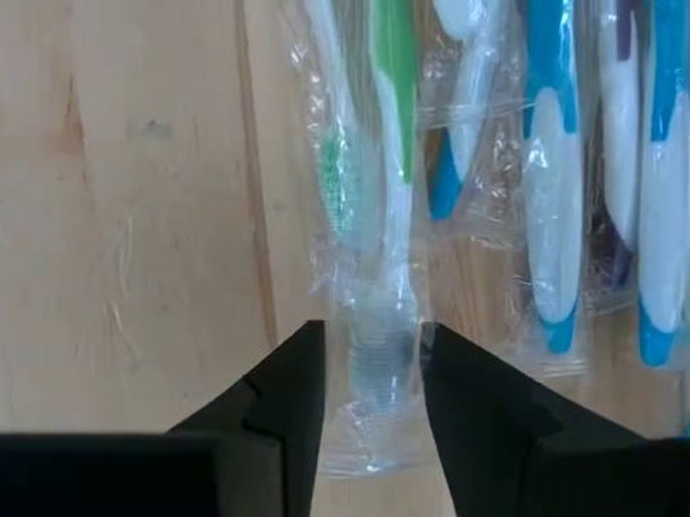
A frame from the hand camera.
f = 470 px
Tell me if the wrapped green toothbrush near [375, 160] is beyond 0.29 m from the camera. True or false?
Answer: False
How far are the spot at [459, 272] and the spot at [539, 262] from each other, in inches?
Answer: 0.8 in
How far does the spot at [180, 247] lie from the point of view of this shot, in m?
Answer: 0.121 m
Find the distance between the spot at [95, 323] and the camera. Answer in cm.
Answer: 12.0 cm
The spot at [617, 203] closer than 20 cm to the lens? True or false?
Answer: True
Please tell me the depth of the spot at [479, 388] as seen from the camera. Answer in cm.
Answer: 7.3 cm
